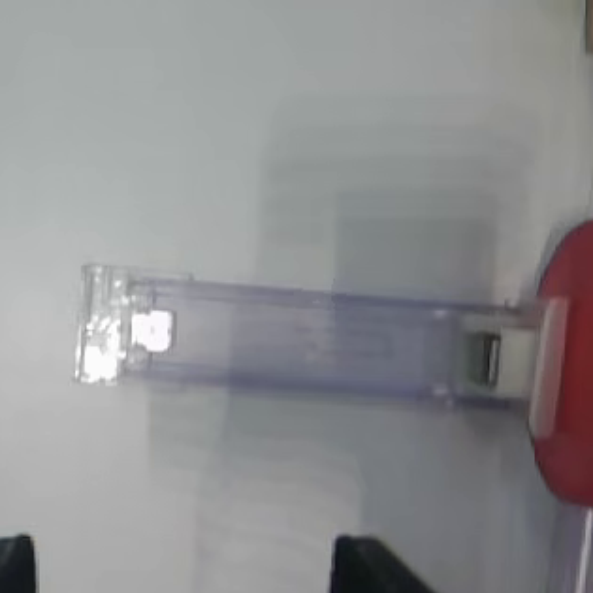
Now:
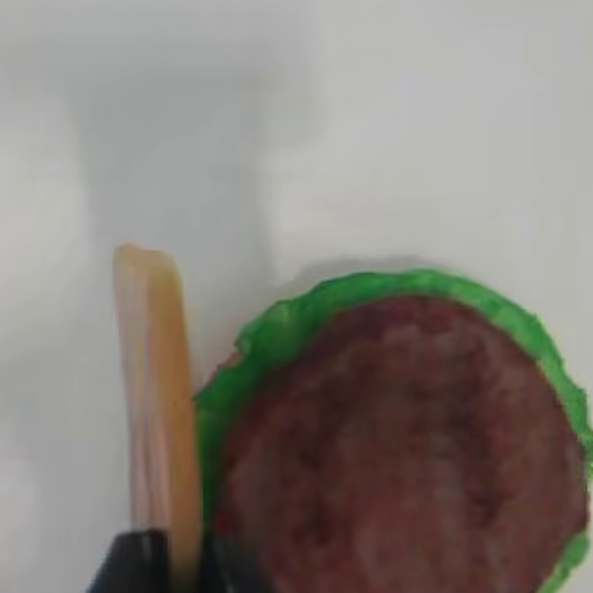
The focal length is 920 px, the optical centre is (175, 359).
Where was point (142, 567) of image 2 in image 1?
on the gripper
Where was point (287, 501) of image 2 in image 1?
out of view
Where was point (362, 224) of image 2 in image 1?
out of view
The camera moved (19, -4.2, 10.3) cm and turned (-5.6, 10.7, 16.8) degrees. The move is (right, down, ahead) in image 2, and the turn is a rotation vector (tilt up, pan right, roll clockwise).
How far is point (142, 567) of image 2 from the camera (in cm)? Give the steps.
In image 1: it moves with the camera, so can't triangulate
Depth ≈ 10.4 cm
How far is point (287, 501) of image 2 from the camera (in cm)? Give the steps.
In image 1: out of view, so can't triangulate
Depth ≈ 21.7 cm
